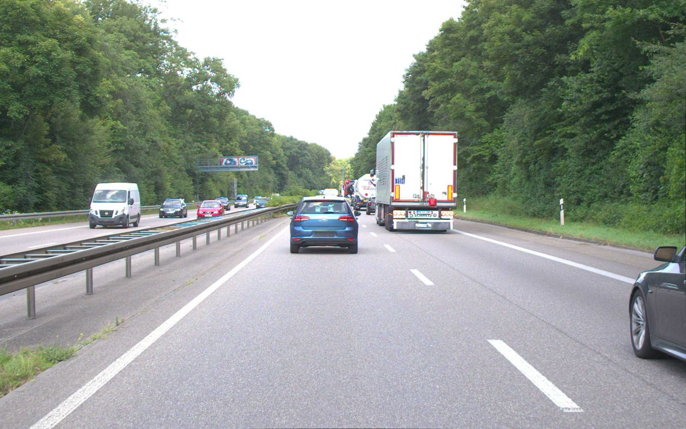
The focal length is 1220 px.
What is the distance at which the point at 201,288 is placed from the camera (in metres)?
18.8

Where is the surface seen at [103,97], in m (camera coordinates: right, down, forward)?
(-14.38, -6.74, 74.02)

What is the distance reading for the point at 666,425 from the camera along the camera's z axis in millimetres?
8089

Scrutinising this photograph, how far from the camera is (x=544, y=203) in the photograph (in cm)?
6358

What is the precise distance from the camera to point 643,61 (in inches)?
1900

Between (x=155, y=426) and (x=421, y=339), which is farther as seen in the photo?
(x=421, y=339)

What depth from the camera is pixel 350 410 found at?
8.55 meters

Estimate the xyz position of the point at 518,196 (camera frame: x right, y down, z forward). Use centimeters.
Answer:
(1105, -87, 7594)

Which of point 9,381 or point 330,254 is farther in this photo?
point 330,254

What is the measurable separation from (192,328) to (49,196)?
6322 centimetres

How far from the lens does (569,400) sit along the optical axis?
29.6 feet

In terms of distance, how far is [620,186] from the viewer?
50.4m

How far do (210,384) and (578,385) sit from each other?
2.94m

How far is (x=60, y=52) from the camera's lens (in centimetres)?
7079

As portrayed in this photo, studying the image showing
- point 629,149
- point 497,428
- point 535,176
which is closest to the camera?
point 497,428

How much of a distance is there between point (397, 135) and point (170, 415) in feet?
127

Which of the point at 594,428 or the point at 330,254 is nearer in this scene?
the point at 594,428

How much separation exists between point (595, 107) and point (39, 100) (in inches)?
1336

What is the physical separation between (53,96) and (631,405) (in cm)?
6482

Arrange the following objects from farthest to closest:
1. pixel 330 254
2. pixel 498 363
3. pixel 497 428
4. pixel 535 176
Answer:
pixel 535 176
pixel 330 254
pixel 498 363
pixel 497 428

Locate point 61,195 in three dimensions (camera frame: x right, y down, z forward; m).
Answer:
(-18.17, -0.93, 79.67)

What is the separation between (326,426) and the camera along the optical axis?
804 cm

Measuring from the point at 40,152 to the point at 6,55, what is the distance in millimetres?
8026
